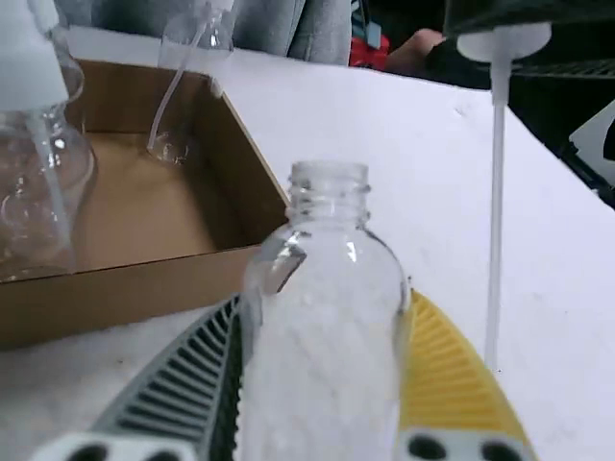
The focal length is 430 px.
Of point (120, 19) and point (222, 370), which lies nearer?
point (222, 370)

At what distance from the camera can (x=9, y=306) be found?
0.623ft

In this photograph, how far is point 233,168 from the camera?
32.2 cm

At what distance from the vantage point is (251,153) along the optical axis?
0.297 m

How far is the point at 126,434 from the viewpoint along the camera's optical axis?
7.6 centimetres

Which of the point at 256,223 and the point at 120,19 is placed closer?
the point at 256,223

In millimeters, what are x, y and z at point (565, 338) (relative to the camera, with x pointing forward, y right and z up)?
(349, 204, -86)

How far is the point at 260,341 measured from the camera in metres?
0.102

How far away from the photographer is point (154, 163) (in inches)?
13.61

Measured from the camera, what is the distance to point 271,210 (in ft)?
0.917

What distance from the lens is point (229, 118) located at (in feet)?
1.045

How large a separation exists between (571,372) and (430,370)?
0.960 feet

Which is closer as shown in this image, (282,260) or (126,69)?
(282,260)

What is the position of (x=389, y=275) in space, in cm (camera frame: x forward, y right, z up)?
(10.4, 1.9, -1.0)

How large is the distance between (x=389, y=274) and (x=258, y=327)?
0.111 feet

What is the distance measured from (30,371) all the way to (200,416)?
17.2cm

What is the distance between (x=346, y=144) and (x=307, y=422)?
0.404 metres

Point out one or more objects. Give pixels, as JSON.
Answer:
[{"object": "clear bottle", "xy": [322, 316]}]
